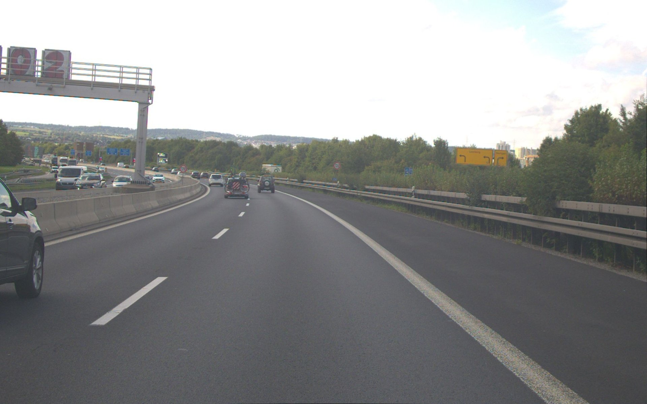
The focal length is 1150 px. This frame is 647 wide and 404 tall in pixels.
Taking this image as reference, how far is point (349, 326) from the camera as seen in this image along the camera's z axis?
12297mm

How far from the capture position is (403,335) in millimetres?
11361

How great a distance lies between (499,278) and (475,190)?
68.0ft

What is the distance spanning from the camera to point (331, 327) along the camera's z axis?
39.4ft

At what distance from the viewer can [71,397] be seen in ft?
26.8

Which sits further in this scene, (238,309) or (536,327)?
(238,309)

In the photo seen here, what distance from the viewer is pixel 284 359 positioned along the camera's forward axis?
32.8ft

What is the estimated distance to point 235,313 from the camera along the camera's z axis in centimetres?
1330

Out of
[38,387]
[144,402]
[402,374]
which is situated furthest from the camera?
[402,374]

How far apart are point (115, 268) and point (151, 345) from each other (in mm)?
9092

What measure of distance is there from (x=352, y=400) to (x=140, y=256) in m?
15.3

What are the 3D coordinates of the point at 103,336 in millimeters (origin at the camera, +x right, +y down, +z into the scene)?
(-2096, 1332, 11123)

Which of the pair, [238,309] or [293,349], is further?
[238,309]

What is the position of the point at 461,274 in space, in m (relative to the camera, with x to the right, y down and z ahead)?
(2.29, 1.25, 18.93)

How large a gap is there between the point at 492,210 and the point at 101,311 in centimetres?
2493

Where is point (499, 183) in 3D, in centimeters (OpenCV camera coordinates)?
(593, -47, 3843)

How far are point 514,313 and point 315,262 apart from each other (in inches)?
322

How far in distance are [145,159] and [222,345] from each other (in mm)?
53972

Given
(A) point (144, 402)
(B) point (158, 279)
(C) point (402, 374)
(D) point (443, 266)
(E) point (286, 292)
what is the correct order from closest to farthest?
(A) point (144, 402) → (C) point (402, 374) → (E) point (286, 292) → (B) point (158, 279) → (D) point (443, 266)

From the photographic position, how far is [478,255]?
78.4 ft

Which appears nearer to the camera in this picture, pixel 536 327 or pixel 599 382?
pixel 599 382

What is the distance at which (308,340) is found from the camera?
11.1 metres

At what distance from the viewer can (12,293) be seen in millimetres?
13164
